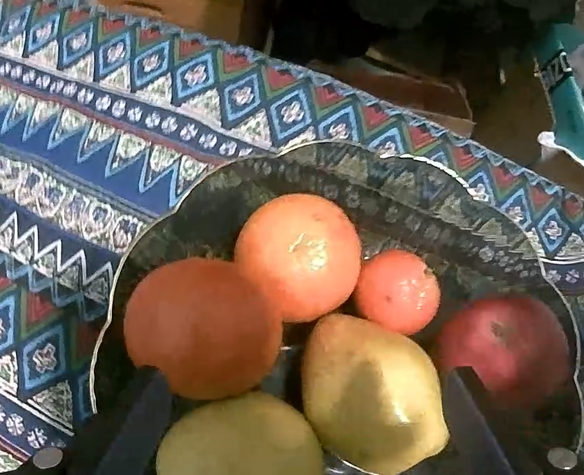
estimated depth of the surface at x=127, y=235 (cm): 24
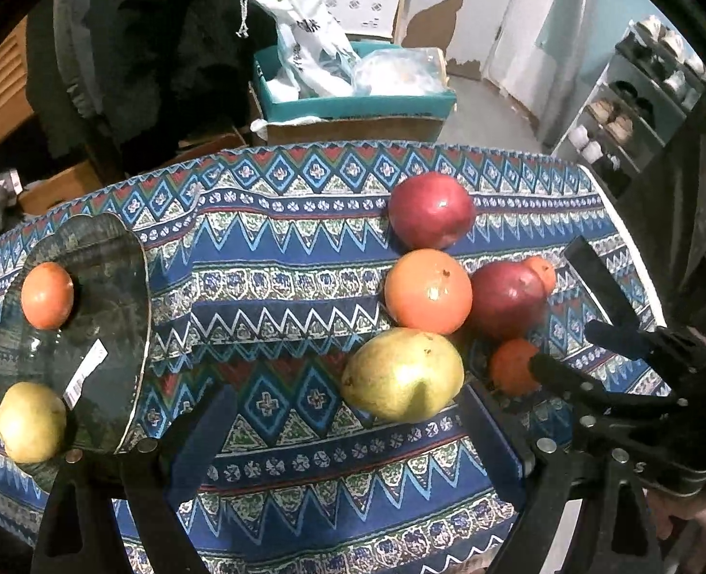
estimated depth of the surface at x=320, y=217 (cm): 26
